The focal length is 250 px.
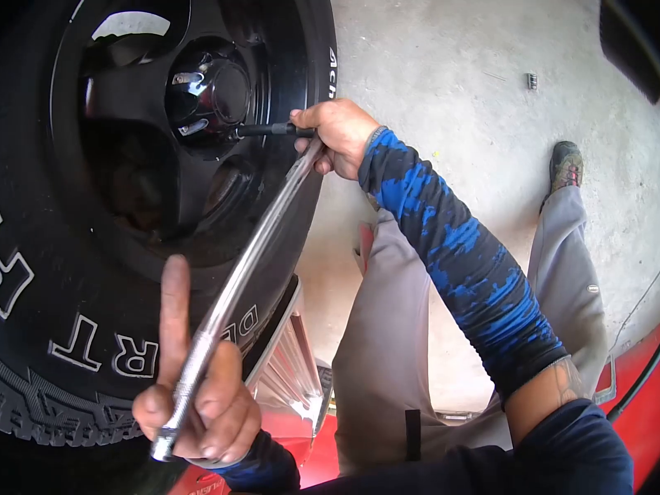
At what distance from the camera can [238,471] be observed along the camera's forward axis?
0.552ft

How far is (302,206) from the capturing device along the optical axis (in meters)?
0.445

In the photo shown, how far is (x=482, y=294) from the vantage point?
20.9 centimetres

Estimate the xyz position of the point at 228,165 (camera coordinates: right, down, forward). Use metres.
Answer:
(-0.180, -0.149, 0.415)

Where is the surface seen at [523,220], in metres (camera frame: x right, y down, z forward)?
(0.610, -0.095, 0.626)

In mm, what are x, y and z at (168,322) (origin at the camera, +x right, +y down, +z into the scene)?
(-109, 49, 140)

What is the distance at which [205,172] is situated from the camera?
27.5cm

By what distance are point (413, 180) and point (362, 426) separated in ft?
1.324

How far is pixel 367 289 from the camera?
55.0cm

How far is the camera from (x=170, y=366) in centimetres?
13.7

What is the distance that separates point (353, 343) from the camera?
0.441m

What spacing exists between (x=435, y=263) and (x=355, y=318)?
0.298 m

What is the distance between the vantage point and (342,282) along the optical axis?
1087 millimetres

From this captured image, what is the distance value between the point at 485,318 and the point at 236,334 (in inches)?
10.78

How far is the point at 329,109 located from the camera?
22.5 cm

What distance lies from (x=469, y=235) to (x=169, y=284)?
249 mm
